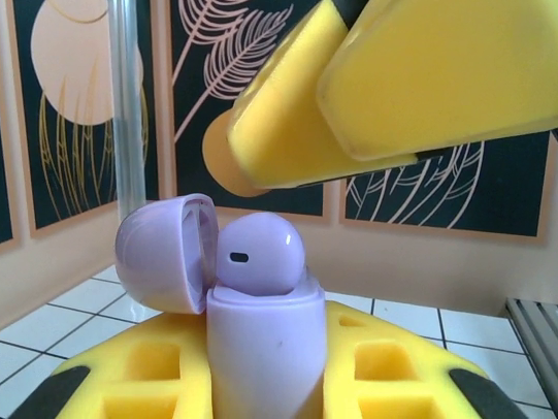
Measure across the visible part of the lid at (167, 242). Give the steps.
Real size ≈ 2.0 cm
Opposite edges: (167, 199), (167, 311)
Size in pixels = 311 − 199 = 112 px
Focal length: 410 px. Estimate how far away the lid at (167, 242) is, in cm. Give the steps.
Depth = focal length × real size / size in pixels = 410 × 2.0 / 112 = 7.3 cm
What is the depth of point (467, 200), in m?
0.68
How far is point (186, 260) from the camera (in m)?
0.07
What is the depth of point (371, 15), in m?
0.07
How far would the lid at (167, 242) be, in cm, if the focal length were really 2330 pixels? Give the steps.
Depth = focal length × real size / size in pixels = 2330 × 2.0 / 112 = 41.6 cm
